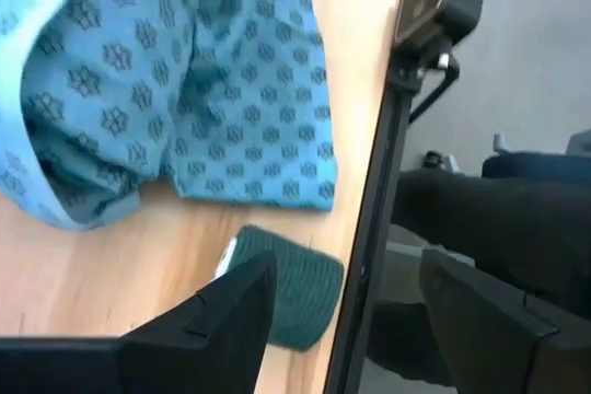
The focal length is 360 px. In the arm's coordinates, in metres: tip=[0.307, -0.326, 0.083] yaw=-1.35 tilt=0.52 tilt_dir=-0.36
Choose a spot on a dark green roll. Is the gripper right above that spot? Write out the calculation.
Dark green roll: at (285, 298)
Going straight down, the gripper lands at: (303, 251)
Gap right in the picture ≈ -0.010 m
Gap up in the picture ≈ -0.019 m
Picture right, in the arm's axes = (cos(yaw), sin(yaw)) = (cos(-1.35), sin(-1.35)) = (0.219, -0.976)
Picture up, in the arm's axes = (-sin(yaw), cos(yaw)) = (0.976, 0.219)
Move = gap right × picture right + gap up × picture up = -0.010 × (0.219, -0.976) + (-0.019) × (0.976, 0.219) = (-0.021, 0.006) m
New position = tip + move = (0.307, -0.326) + (-0.021, 0.006) = (0.286, -0.320) m
Length of the move = √((-0.021)² + 0.006²) = 0.022 m
Lined up (within 0.02 m)? 0.022 ≥ 0.02, so no
